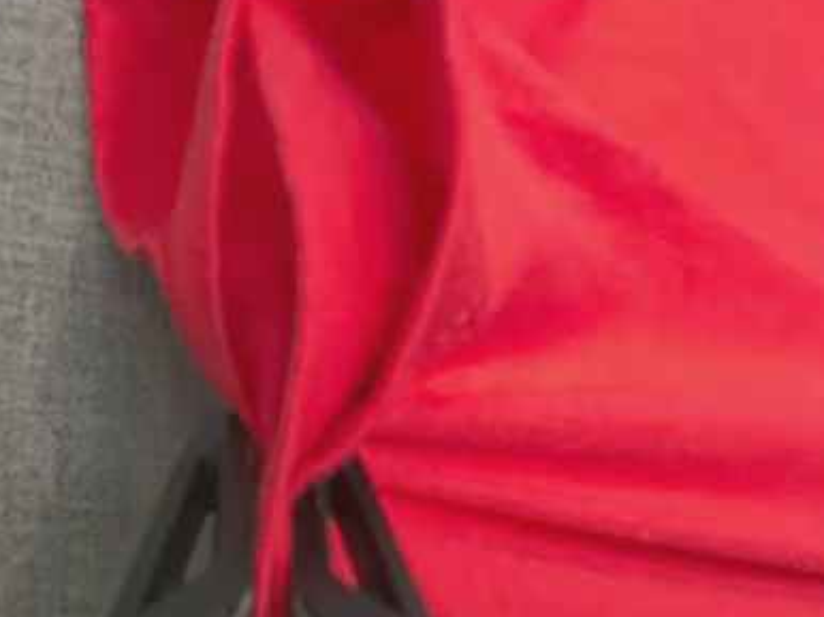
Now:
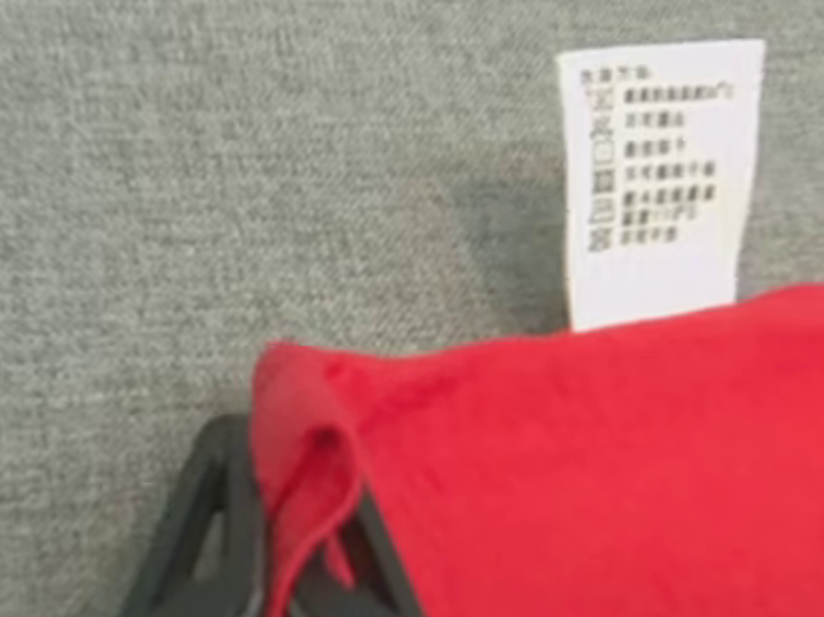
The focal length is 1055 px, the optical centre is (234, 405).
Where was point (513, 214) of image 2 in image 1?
out of view
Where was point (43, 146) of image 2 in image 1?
out of view
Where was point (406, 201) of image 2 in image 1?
out of view
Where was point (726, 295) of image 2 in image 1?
out of view
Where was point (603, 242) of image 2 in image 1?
out of view
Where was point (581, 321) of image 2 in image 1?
out of view
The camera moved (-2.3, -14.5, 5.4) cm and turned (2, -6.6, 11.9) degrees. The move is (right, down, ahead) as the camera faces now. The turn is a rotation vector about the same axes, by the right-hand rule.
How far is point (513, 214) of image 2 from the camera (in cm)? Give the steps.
Same point in image 1: out of view, so can't triangulate
Depth ≈ 13.4 cm
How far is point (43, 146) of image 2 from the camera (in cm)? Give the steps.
Same point in image 1: out of view, so can't triangulate
Depth ≈ 12.1 cm
